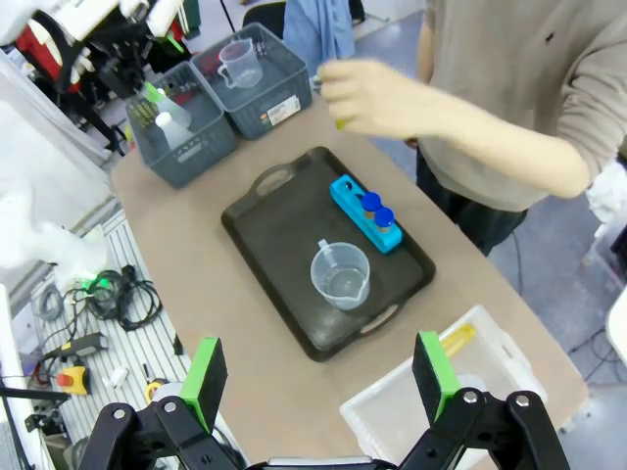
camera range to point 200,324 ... 27.8 in
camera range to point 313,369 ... 24.8 in
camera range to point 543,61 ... 15.8 in
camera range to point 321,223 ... 29.0 in
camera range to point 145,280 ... 35.8 in
